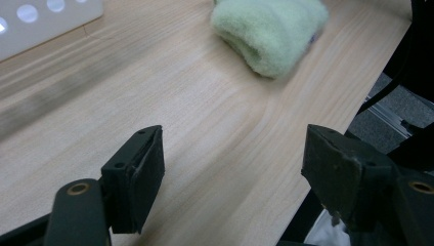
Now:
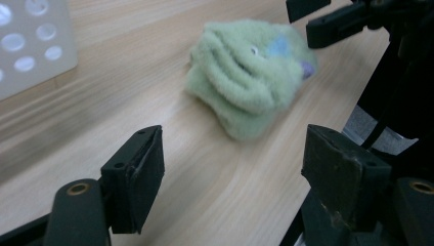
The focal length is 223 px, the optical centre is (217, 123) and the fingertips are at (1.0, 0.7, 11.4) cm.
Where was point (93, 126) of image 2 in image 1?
[123, 67]
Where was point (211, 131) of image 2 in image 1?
[238, 73]
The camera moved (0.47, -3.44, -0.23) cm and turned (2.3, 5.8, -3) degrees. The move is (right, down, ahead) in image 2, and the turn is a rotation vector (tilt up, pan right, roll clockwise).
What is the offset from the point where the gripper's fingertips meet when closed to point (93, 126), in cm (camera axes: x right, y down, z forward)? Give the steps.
Match in image 1: (123, 67)
Lens distortion: small
Without the rotation = (123, 67) rotated by (-2.3, -5.8, 3) degrees = (99, 68)
Disparity in y = 68 − 126 = -58 px
Pixels from centre = 68 − 123 = -55 px
Depth = (focal length × move down − pixels from centre × move ahead) ÷ disparity = (223 × (-3.44) − (-55) × (-0.23)) ÷ (-58) = (-767.12 − 12.65) ÷ (-58) = -779.77 ÷ (-58) = 13.4 cm
Right of the camera = (x − centre x) × depth ÷ focal length = (93 − 217) × 13.4 ÷ 223 = -7.5 cm
Down from the camera = (y − centre y) × depth ÷ focal length = (126 − 123) × 13.4 ÷ 223 = 0.2 cm
Offset = (right, down, depth) − fingertips = (-7.5, 0.2, 13.4) − (1.0, 0.7, 11.4) = (-8.5, -0.5, 2.0) cm
Between the fingers? no
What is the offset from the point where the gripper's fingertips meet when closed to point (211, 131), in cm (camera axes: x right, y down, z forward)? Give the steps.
Match in image 1: (238, 73)
Lens distortion: small
Without the rotation = (238, 73) rotated by (-2.3, -5.8, 3) degrees = (218, 83)
Disparity in y = 83 − 131 = -48 px
Pixels from centre = 83 − 123 = -40 px
Depth = (focal length × move down − pixels from centre × move ahead) ÷ disparity = (223 × (-3.44) − (-40) × (-0.23)) ÷ (-48) = (-767.12 − 9.2) ÷ (-48) = -776.32 ÷ (-48) = 16.2 cm
Right of the camera = (x − centre x) × depth ÷ focal length = (211 − 217) × 16.2 ÷ 223 = -0.4 cm
Down from the camera = (y − centre y) × depth ÷ focal length = (131 − 123) × 16.2 ÷ 223 = 0.6 cm
Offset = (right, down, depth) − fingertips = (-0.4, 0.6, 16.2) − (1.0, 0.7, 11.4) = (-1.4, -0.1, 4.8) cm
Between the fingers? no
